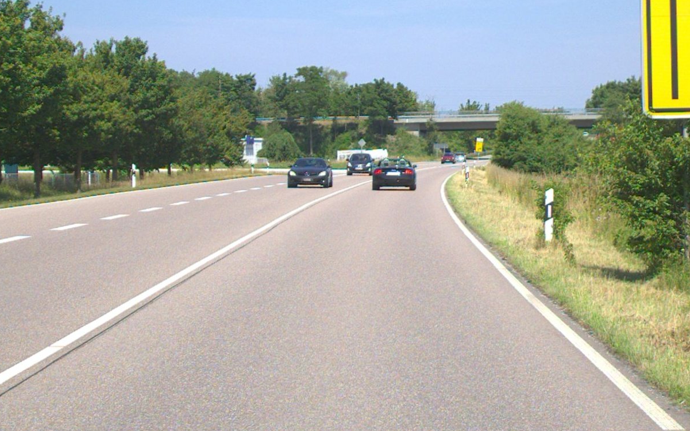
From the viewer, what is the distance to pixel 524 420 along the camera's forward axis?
36.8ft

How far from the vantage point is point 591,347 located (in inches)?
607

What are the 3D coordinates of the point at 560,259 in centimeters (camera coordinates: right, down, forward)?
(284, 57, 2591)

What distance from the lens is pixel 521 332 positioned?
658 inches

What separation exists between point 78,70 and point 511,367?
62.4m

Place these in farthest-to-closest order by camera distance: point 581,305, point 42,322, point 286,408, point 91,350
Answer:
1. point 581,305
2. point 42,322
3. point 91,350
4. point 286,408

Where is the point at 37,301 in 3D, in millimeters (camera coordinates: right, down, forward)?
(-3025, 832, 19392)

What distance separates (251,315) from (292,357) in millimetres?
3582

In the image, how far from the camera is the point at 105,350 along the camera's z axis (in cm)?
1481

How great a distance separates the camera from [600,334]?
16.6 meters

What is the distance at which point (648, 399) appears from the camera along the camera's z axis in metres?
12.3

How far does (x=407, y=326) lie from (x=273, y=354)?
8.96ft

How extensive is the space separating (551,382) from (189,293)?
8.15m

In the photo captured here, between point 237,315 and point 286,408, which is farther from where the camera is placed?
point 237,315

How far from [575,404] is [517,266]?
1391 cm

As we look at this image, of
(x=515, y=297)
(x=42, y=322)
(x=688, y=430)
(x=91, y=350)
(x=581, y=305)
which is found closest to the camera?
(x=688, y=430)

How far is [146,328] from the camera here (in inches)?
657

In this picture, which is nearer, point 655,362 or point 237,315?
point 655,362

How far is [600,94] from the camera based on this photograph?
2259 cm

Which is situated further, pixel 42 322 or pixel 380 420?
pixel 42 322

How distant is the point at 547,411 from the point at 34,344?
497 centimetres

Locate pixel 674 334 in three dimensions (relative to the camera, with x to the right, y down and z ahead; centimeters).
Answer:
(259, 93, 1547)

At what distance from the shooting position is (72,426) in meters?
10.8
